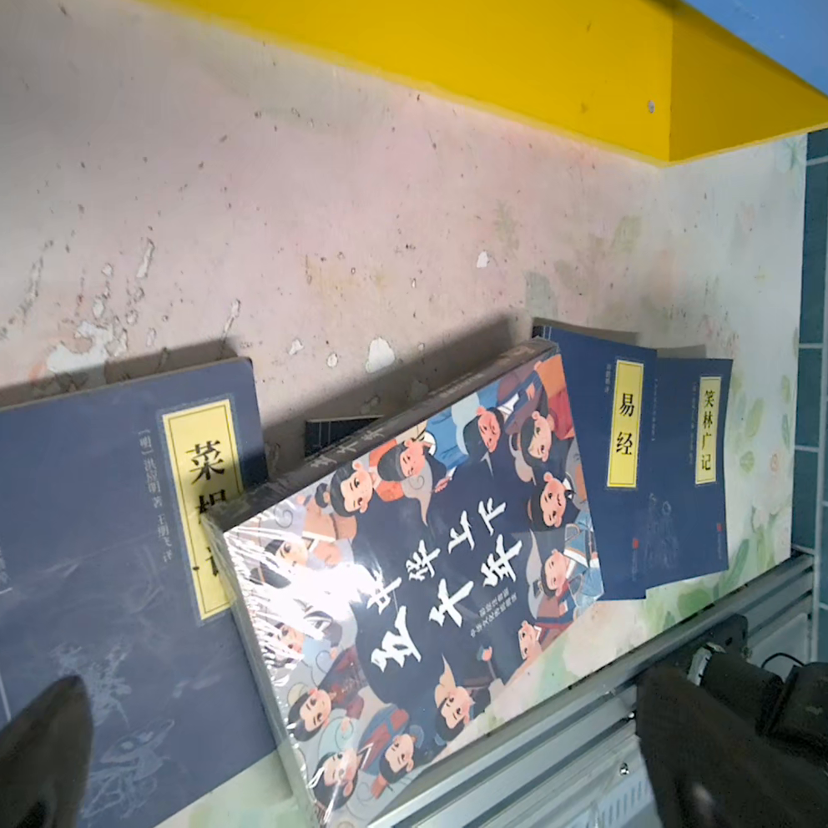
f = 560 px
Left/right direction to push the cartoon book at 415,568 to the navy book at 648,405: right.
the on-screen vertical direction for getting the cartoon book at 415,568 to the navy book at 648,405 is up
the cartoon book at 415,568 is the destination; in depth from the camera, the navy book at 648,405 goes closer
